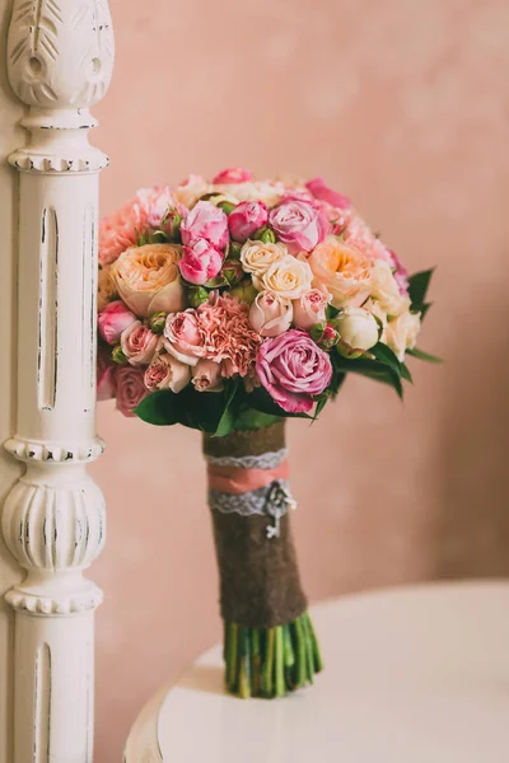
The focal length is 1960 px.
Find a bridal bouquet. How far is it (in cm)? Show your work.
Location: (251, 364)
Edges: (239, 169), (266, 696)
Apparent size = sqrt((266 - 239)**2 + (696 - 169)**2) = 528 px
Physical size ~ 32.2 cm
Distance = focal length * physical size / apparent size = 1960 * 32.2 / 528 = 119.5 cm
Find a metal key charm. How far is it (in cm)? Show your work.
Location: (278, 508)
Edges: (272, 537), (281, 485)
Apparent size = sqrt((281 - 272)**2 + (537 - 485)**2) = 53 px
Physical size ~ 3.4 cm
Distance = focal length * physical size / apparent size = 1960 * 3.4 / 53 = 125.7 cm
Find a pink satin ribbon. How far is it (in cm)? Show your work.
Location: (244, 478)
Edges: (209, 481), (288, 473)
Apparent size = sqrt((288 - 209)**2 + (481 - 473)**2) = 79 px
Physical size ~ 5.1 cm
Distance = focal length * physical size / apparent size = 1960 * 5.1 / 79 = 126.5 cm
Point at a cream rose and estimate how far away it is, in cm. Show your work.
Location: (341, 272)
Edges: (321, 243), (362, 303)
Apparent size = sqrt((362 - 321)**2 + (303 - 243)**2) = 73 px
Physical size ~ 4.4 cm
Distance = focal length * physical size / apparent size = 1960 * 4.4 / 73 = 118.1 cm
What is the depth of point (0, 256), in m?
1.13
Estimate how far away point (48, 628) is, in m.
1.16
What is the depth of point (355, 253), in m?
1.20
